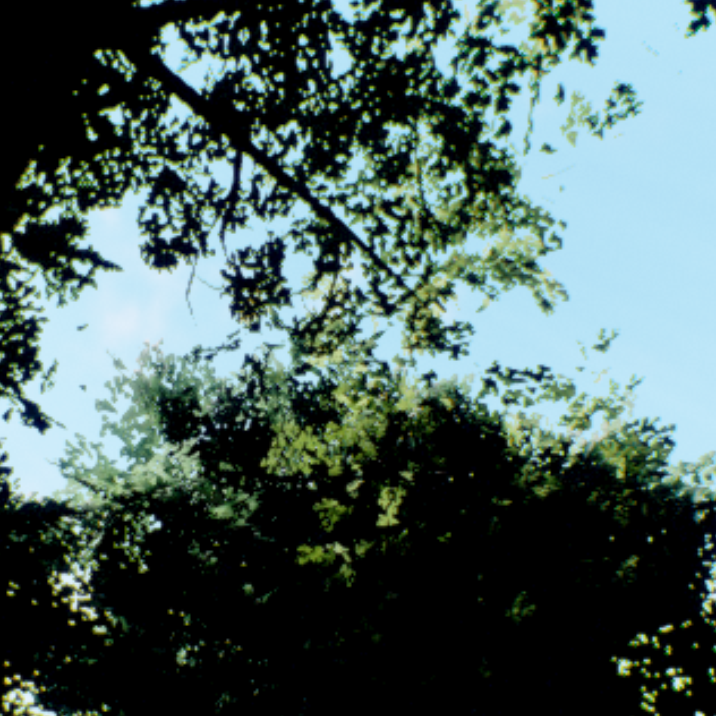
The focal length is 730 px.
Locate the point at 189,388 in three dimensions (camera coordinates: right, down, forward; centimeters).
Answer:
(-769, 149, 3192)

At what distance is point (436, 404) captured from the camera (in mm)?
34474

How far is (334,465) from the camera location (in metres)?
28.4

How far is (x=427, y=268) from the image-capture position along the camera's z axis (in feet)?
30.0

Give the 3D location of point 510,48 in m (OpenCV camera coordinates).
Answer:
(1.45, -3.05, 8.24)

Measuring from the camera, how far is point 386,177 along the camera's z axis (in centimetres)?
1166

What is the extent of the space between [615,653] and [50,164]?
2946cm

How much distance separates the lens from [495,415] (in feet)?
89.1

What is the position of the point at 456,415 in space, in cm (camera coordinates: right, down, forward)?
(442, 301, 3577)

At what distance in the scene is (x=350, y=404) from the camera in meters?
10.4

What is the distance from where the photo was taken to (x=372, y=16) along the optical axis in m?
7.97

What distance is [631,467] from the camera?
2692 cm

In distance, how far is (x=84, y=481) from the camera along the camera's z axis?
28312 millimetres
